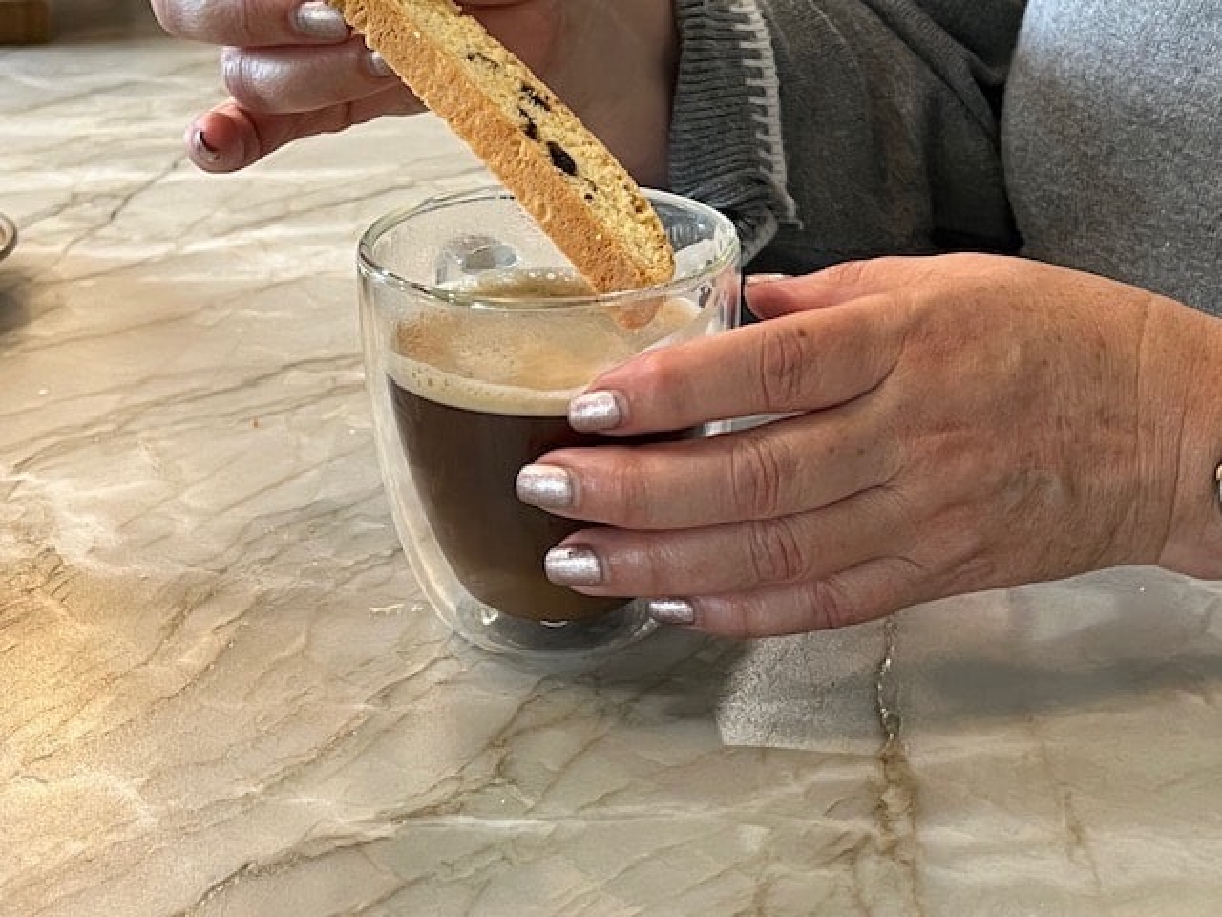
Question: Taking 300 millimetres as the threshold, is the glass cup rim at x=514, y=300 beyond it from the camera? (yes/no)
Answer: yes

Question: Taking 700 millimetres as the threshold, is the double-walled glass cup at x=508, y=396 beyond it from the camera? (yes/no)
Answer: no

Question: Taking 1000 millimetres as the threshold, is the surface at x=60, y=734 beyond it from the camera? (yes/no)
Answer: no

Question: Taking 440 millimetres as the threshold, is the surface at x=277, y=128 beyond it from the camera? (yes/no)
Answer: yes

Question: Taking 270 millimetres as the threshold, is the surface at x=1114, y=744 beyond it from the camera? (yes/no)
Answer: yes

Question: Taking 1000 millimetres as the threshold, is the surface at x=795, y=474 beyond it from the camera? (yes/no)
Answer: no

